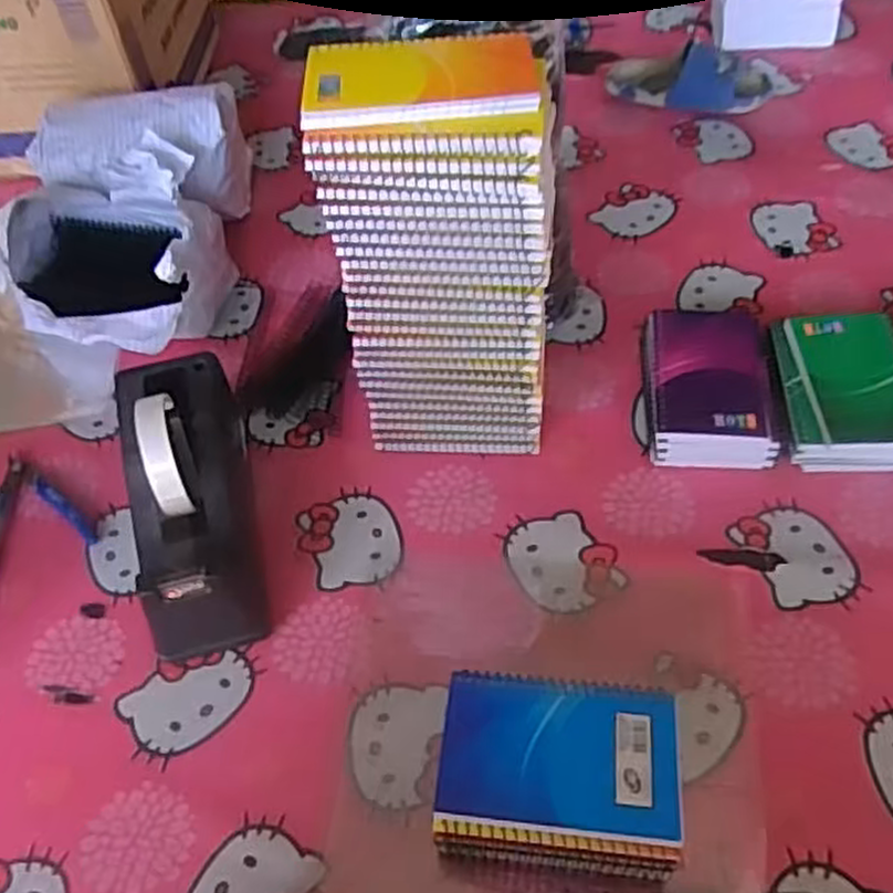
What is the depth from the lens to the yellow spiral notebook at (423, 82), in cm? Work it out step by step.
Opposite edges: (302, 88), (545, 73)
Physical size across the line of sight: about 13.7 cm
Size in pixels = sqrt((545 - 302)^2 + (88 - 73)^2) = 243 px
Focal length: about 840 px
Depth = focal length * physical size / size in pixels = 840 * 13.7 / 243 = 47.4 cm
